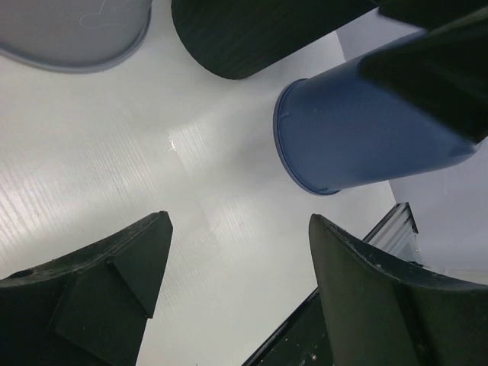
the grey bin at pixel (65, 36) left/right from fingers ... 0.187 m left
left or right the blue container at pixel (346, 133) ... right
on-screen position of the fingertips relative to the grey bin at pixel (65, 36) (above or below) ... below
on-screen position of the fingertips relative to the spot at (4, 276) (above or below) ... above
